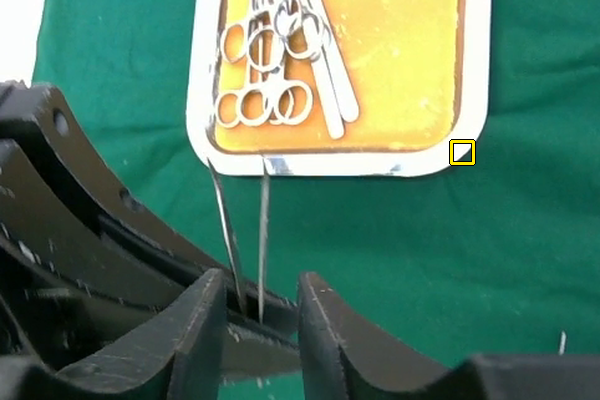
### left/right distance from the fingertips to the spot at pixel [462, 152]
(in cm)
11.0 centimeters right

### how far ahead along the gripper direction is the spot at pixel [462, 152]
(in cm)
11.0 centimeters

